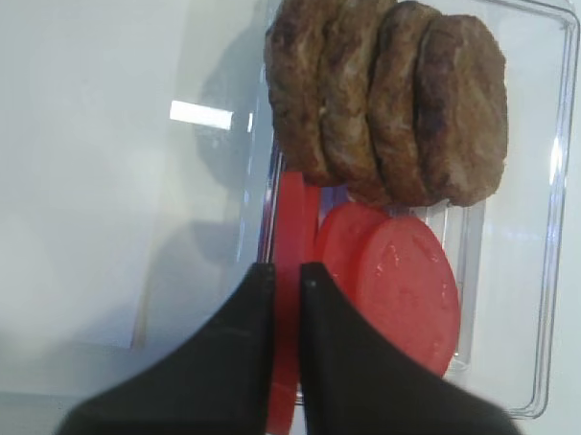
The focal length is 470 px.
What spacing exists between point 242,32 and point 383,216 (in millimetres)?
115

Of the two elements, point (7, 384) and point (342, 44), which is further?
point (7, 384)

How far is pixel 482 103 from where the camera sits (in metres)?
0.223

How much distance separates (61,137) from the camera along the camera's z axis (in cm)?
21.6

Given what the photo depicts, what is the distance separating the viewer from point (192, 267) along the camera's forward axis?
22.7cm

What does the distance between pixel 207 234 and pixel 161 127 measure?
0.184 feet

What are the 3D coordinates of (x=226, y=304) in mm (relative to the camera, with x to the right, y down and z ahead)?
(-13, 17, 95)

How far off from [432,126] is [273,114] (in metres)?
0.065

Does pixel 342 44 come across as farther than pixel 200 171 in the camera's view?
No

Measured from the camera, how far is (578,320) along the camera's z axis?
0.901 feet

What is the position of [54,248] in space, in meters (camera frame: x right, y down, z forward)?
(-0.108, 0.014, 0.215)

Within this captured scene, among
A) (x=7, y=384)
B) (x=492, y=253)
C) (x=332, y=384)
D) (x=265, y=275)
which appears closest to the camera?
(x=332, y=384)

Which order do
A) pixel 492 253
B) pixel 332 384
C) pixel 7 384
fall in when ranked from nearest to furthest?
pixel 332 384 → pixel 7 384 → pixel 492 253

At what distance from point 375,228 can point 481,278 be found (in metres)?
0.088

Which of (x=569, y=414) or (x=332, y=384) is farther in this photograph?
(x=569, y=414)

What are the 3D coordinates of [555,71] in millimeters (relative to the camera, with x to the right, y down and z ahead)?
(154, -85, 273)

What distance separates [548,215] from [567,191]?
1.9 centimetres

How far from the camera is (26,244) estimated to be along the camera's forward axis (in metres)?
0.213

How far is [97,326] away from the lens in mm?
218

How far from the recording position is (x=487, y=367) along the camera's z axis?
0.861 feet

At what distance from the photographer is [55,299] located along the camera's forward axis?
21.5 cm

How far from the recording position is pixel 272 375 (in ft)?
0.365

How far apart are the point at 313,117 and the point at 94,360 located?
0.487 ft
